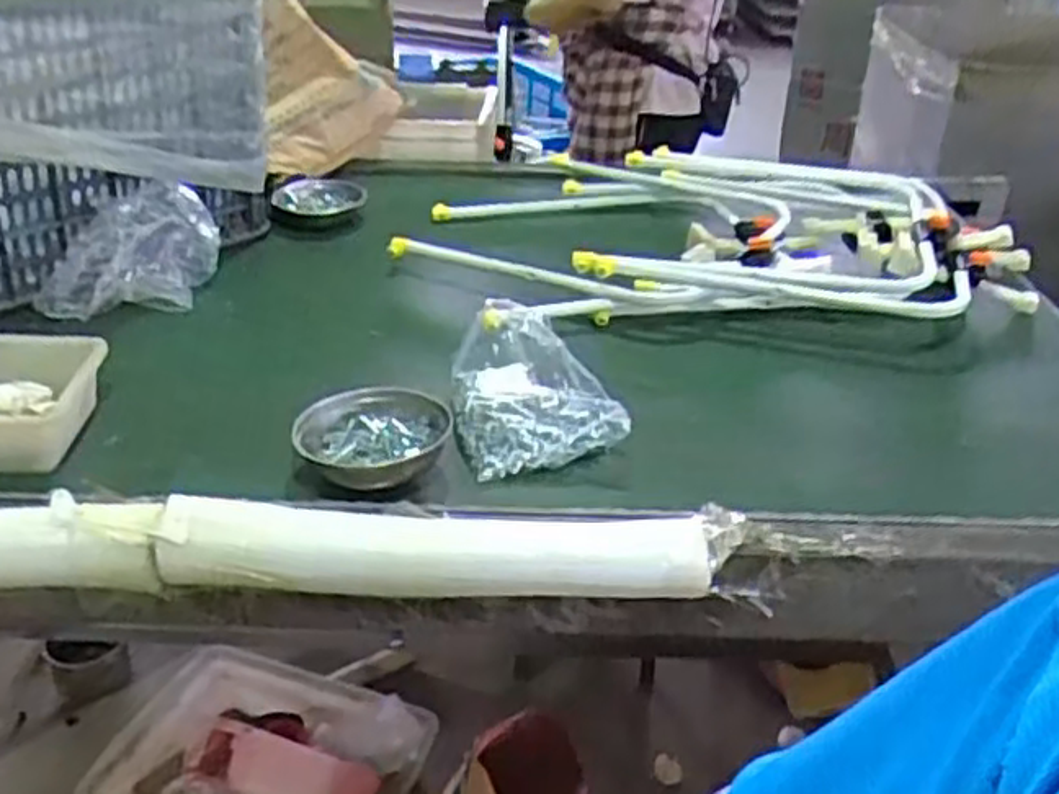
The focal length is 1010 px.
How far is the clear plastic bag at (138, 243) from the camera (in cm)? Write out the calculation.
Edge pixels: (55, 264), (218, 264)
Physical size ≈ 20.5 cm
Apparent size = 218 - 55 = 163 px
Distance from the camera = focal length * physical size / apparent size = 1010 * 20.5 / 163 = 127.0 cm
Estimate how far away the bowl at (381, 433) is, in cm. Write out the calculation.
Edge pixels: (293, 450), (453, 423)
Physical size ≈ 16.0 cm
Apparent size = sqrt((453 - 293)^2 + (450 - 423)^2) = 162 px
Distance from the camera = focal length * physical size / apparent size = 1010 * 16.0 / 162 = 99.8 cm
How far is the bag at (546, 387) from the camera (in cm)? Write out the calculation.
Edge pixels: (502, 301), (502, 480)
Physical size ≈ 19.7 cm
Apparent size = 480 - 301 = 179 px
Distance from the camera = focal length * physical size / apparent size = 1010 * 19.7 / 179 = 111.2 cm
